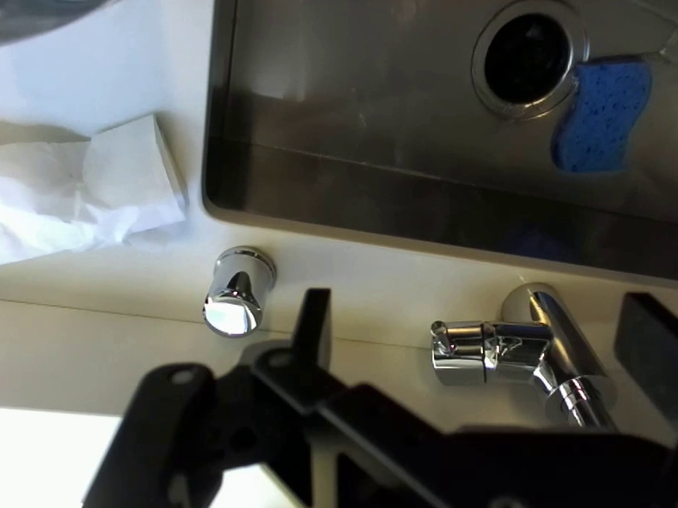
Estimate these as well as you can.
The distance between the lens and pixel column 363, row 54 is 50 centimeters.
Of the handle at column 445, row 341 and pixel column 333, row 489, the one with the larger depth is the handle at column 445, row 341.
From the lens, pixel column 41, row 309 is about 43 centimeters away.
The chrome cap at column 239, row 292 has a depth from the camera of 37 centimeters.
Between pixel column 234, row 349 and pixel column 178, row 114, the one closer to the camera is pixel column 178, row 114.
